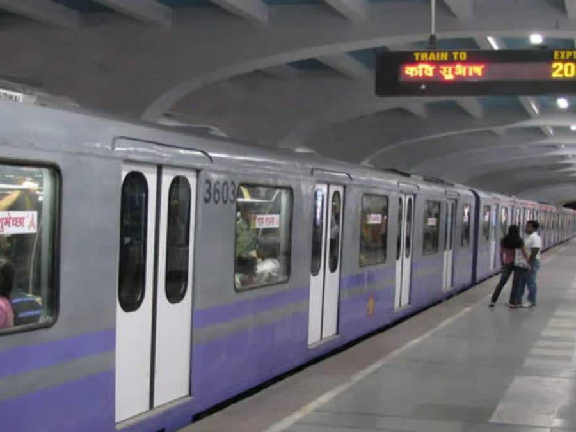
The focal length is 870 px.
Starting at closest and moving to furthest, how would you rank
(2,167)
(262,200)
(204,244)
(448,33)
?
1. (2,167)
2. (204,244)
3. (262,200)
4. (448,33)

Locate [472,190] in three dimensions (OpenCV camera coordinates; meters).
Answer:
(4.29, -0.60, 20.37)

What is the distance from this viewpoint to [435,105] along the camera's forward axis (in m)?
31.4

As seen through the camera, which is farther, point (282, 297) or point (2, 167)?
point (282, 297)

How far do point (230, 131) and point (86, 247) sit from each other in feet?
72.3

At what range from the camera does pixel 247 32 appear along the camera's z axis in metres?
18.0

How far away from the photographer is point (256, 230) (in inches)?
320

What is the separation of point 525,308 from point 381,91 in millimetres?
6509

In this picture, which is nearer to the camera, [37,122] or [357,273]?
[37,122]

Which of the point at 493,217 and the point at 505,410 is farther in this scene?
the point at 493,217

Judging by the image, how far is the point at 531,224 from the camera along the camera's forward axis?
15.6 meters

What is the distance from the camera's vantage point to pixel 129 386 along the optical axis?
607cm

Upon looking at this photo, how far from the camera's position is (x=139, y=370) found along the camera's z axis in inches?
244

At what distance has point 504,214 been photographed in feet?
83.1

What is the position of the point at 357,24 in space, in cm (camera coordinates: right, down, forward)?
(139, -384, 1757)

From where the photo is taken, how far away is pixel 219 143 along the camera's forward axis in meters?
7.36

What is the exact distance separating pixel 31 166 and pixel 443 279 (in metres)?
13.1

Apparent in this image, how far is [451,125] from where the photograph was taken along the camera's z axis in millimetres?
32125

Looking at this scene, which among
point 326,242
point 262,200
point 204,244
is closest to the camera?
point 204,244

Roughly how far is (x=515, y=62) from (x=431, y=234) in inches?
218

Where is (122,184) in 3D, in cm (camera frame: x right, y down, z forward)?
(-113, -21, 595)

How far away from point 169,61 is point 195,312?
1267cm

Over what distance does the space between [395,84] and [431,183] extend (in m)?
4.66
